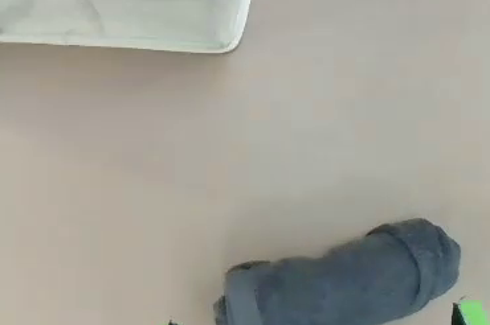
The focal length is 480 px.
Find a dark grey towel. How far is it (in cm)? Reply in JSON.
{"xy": [289, 305], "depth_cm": 36.4}
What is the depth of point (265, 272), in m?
0.390
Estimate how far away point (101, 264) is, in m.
0.443
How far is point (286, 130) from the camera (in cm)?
44.4
